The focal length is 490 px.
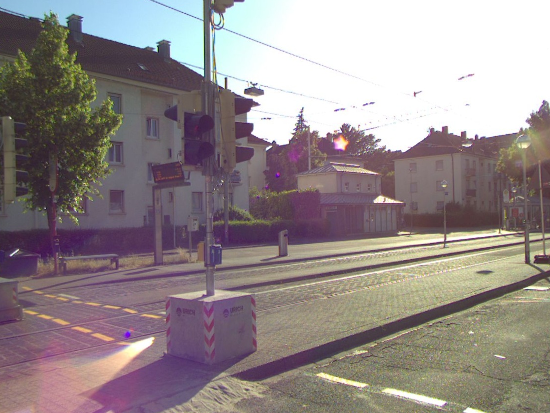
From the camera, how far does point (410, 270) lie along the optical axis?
553 inches

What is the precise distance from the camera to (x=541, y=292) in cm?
978

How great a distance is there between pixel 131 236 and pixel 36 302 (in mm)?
15983

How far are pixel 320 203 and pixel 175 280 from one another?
29.7 meters

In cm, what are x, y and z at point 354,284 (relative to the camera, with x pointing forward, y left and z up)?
(1139, -181, -173)

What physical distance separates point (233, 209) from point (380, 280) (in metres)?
21.6

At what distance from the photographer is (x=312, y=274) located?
13.2 m

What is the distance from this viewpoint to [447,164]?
72.7 m

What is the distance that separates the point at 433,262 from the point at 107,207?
1960 centimetres

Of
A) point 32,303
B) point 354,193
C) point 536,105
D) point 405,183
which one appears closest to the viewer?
point 32,303

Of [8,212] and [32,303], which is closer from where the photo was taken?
[32,303]

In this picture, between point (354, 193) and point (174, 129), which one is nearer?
point (174, 129)

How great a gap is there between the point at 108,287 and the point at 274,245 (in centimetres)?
1570

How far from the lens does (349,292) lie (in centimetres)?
937

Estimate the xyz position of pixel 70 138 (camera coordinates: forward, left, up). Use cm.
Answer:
(1532, 662, 213)

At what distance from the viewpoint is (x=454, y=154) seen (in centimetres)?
7206

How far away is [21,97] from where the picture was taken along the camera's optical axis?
1390cm

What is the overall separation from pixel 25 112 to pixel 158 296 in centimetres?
776

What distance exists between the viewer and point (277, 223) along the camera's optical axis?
3347 centimetres

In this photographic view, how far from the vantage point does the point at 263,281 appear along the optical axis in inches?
460

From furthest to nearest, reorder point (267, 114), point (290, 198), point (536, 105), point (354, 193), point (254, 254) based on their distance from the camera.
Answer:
point (536, 105)
point (354, 193)
point (290, 198)
point (254, 254)
point (267, 114)

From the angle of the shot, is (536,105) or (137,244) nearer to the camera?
(137,244)

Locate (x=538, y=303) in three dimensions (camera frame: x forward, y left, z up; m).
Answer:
(8.49, -4.34, -1.55)
